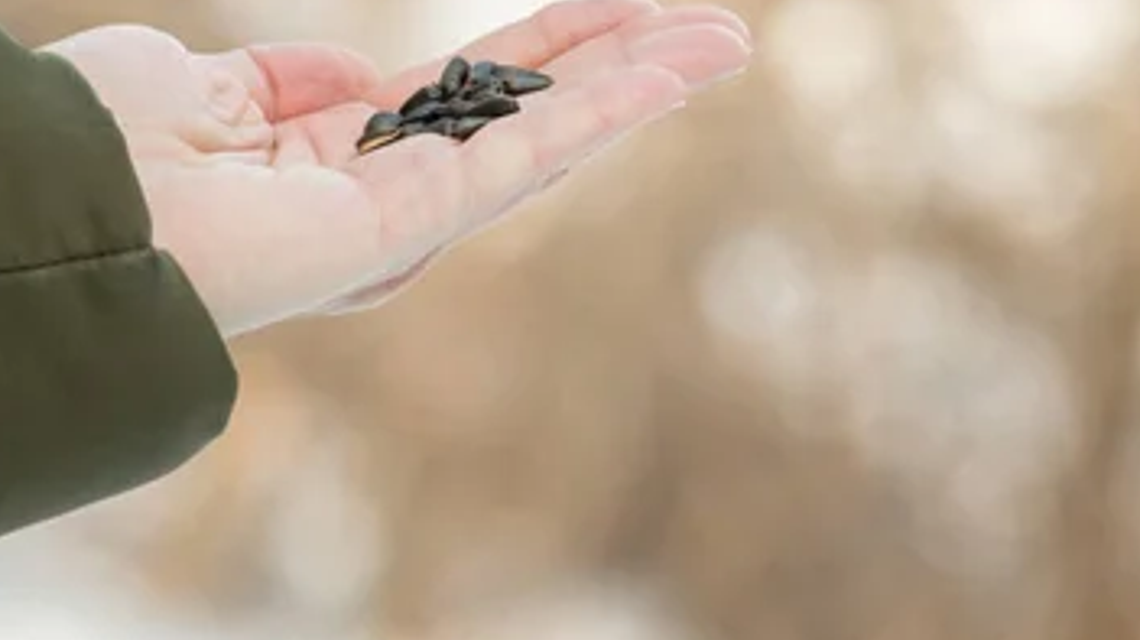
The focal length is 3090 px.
1. In this picture, how far from the camera is the pile of sunflower seeds?
92.0cm.
2. what length is the pile of sunflower seeds
5.7cm.
